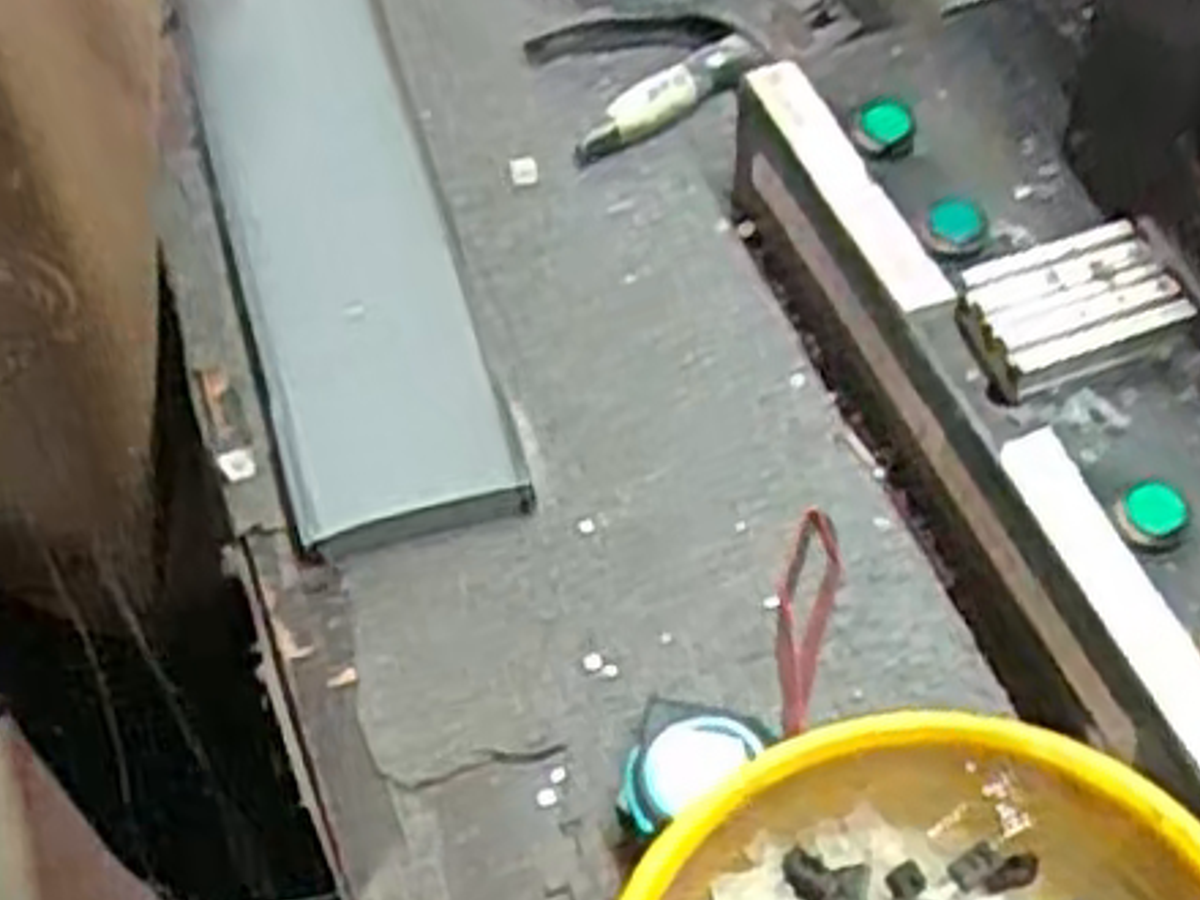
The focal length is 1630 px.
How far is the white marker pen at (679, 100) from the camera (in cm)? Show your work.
Edges: (574, 151), (757, 47)
Physical size across the view ≈ 10.9 cm
Size in the image = √((757 − 574)² + (151 − 47)²) = 210 px
Depth = focal length × physical size ÷ size in the image = 1630 × 10.9 ÷ 210 = 84.6 cm
